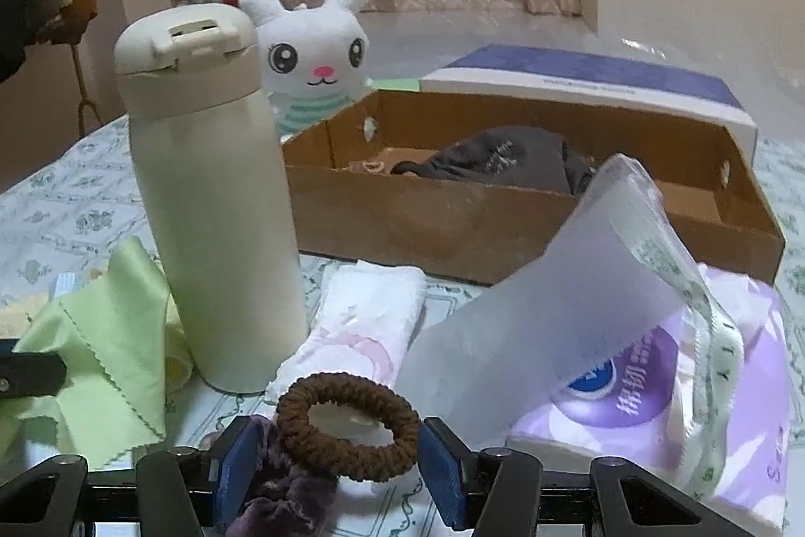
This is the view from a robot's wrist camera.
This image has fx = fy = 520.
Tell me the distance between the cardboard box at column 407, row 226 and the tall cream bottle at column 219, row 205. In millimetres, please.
Close to 133 millimetres.

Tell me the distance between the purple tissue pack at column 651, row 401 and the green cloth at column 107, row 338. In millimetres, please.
Close to 215 millimetres.

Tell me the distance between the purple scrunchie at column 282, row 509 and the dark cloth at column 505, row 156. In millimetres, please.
Close to 312 millimetres.

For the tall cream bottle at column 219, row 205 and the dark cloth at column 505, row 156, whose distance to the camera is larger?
My answer is the dark cloth.

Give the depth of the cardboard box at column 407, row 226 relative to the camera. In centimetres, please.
Roughly 30.6 centimetres from the viewpoint.

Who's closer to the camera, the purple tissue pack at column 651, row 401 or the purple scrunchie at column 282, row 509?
The purple tissue pack sits closer.

